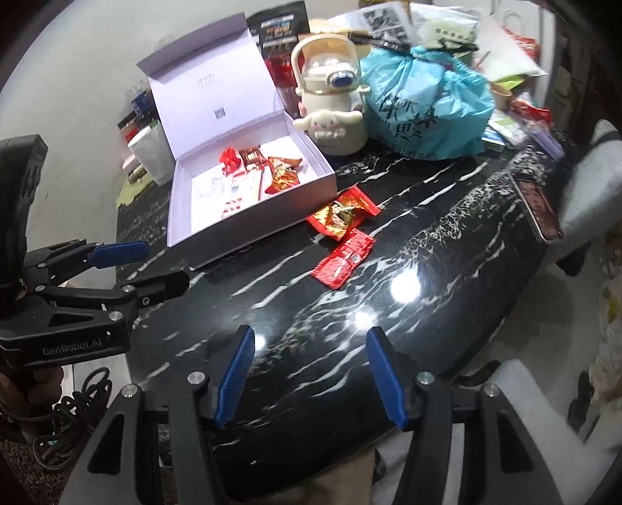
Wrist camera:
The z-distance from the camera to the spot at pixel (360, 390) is 8.0in.
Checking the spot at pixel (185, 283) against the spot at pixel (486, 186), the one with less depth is the spot at pixel (185, 283).
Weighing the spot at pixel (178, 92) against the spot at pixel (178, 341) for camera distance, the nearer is the spot at pixel (178, 341).
